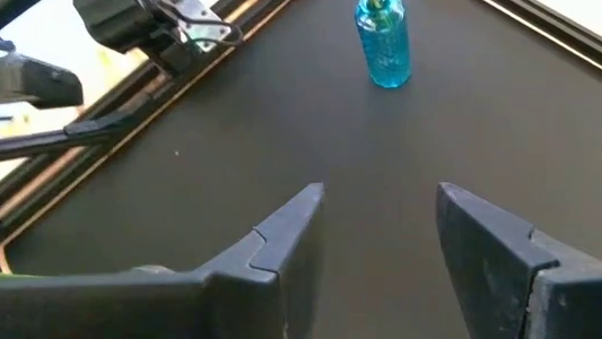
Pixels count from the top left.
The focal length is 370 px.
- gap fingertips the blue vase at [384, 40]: 0.310 m
